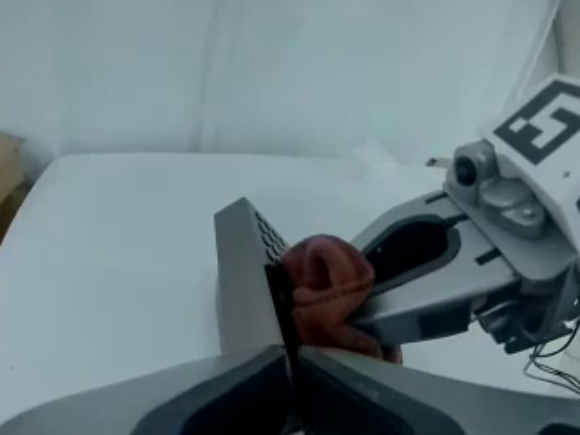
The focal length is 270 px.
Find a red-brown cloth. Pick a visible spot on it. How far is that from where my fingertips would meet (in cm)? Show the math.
Where the fingertips would meet: at (305, 343), depth ≈ 11.0 cm
Red-brown cloth: at (332, 278), depth ≈ 14.1 cm
Forward = object depth − fingertip depth = 14.1 − 11.0 = 3.1 cm
Right of the fingertips ≈ 1.6 cm
Down from the fingertips ≈ -2.1 cm
Total distance = √(forward² + right² + down²) = √(3.1² + 1.6² + (-2.1)²) = 4.1 cm
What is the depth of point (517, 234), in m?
0.110
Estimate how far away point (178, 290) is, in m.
0.259
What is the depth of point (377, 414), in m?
0.062
